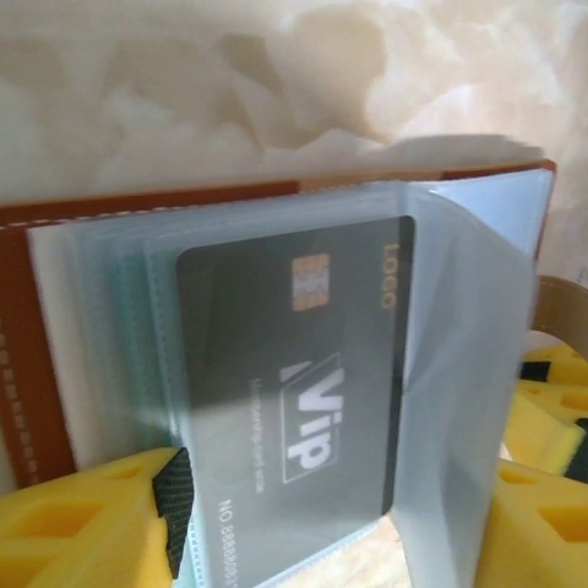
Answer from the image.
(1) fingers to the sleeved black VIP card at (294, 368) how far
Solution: 0.022 m
